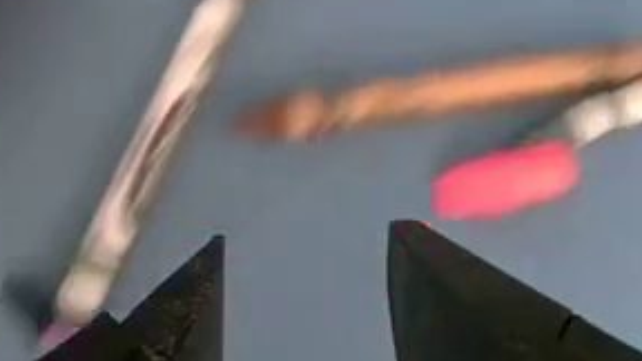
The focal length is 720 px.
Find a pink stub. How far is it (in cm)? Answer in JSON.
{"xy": [516, 179], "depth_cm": 14.5}
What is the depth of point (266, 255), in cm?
14.8
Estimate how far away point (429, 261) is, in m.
0.089
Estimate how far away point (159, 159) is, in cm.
14.1
